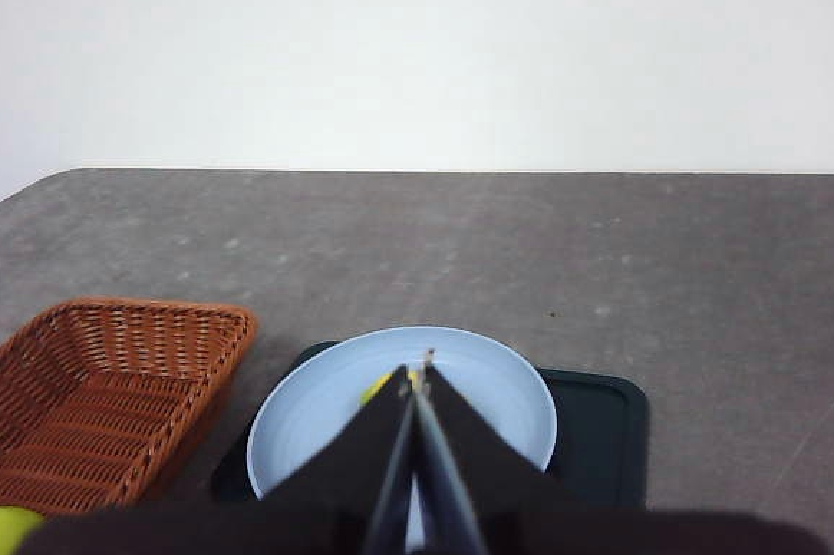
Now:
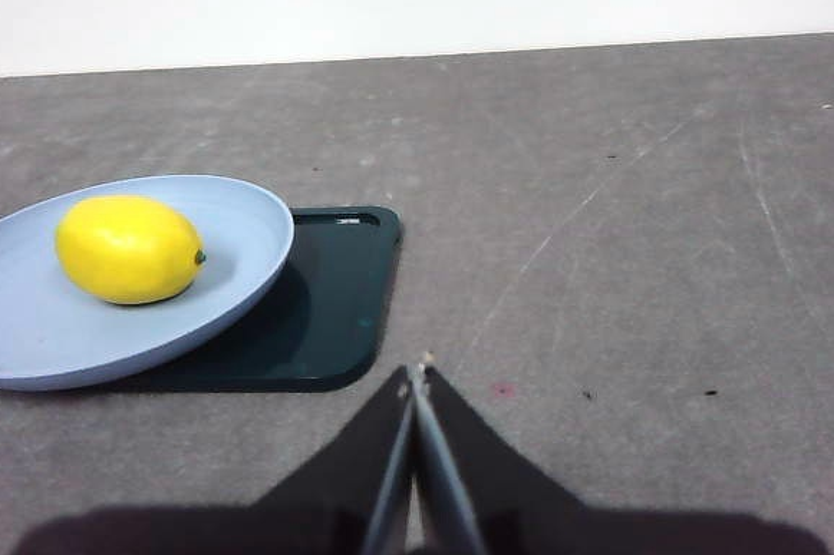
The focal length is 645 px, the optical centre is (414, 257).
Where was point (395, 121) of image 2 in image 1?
[625, 260]
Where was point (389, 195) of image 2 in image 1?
[630, 359]
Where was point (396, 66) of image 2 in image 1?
[620, 185]
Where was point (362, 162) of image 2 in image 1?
[598, 312]
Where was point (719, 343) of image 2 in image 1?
out of view
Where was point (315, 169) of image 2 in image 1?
[552, 315]
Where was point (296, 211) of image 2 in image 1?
[546, 374]
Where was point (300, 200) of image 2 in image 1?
[542, 352]
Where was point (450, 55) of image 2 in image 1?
[674, 173]
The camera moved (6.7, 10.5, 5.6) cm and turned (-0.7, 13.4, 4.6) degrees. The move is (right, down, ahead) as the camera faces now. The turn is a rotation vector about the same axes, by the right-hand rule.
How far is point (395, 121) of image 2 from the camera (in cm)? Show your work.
Same point in image 1: (625, 260)
Lens distortion: small
Corrected for the turn = (625, 260) rotated by (0.7, -13.4, -4.6) degrees = (467, 242)
Shift in y = 242 - 121 = 121 px
Pixels from centre = 242 - 257 = -15 px
Depth = (focal length × move down - pixels from centre × move ahead) / shift = (645 × 10.5 - (-15) × 5.6) / 121 = (6772.5 - (-84)) / 121 = 6856.5 / 121 = 56.7 cm
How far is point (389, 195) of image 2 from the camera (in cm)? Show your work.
Same point in image 1: (630, 359)
Lens distortion: small
Corrected for the turn = (630, 359) rotated by (0.7, -13.4, -4.6) degrees = (478, 335)
Shift in y = 335 - 195 = 140 px
Pixels from centre = 335 - 257 = 78 px
Depth = (focal length × move down - pixels from centre × move ahead) / shift = (645 × 10.5 - 78 × 5.6) / 140 = (6772.5 - 436.8) / 140 = 6335.7 / 140 = 45.3 cm
